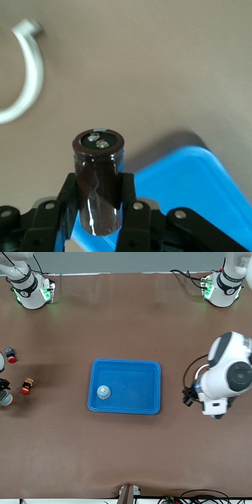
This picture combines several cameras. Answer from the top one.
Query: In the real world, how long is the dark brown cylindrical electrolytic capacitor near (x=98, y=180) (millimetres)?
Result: About 65 mm
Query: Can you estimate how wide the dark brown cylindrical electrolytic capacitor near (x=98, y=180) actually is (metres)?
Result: About 0.026 m
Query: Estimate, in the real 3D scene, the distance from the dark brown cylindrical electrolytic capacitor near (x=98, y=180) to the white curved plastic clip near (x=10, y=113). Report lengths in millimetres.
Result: About 253 mm
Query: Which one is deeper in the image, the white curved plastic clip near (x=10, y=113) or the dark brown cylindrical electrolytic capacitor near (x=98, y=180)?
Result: The white curved plastic clip
